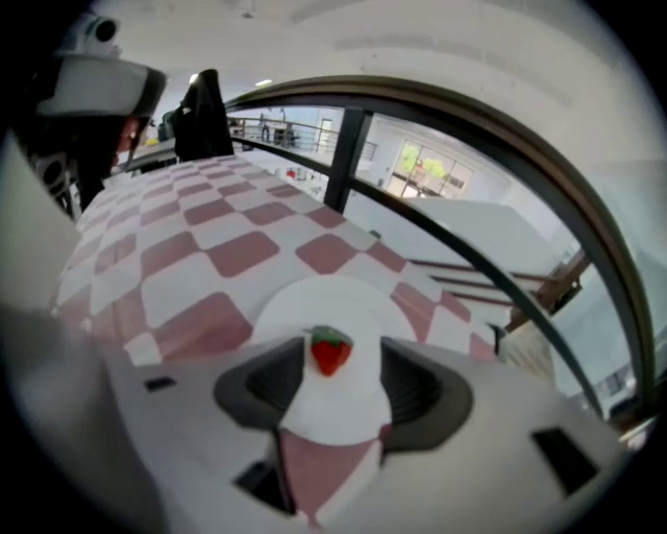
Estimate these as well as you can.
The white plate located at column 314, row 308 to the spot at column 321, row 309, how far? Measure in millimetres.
Looks like 7 millimetres.
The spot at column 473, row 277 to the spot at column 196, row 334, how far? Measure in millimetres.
Looks like 2022 millimetres.
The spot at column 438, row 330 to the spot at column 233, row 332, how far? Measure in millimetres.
Looks like 226 millimetres.
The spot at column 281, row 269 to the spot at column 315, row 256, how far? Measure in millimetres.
Looks like 50 millimetres.
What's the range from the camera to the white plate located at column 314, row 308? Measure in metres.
The camera is 0.146 metres from the white plate located at column 314, row 308.
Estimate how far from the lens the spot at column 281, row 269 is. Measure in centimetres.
About 18.0 centimetres from the camera.
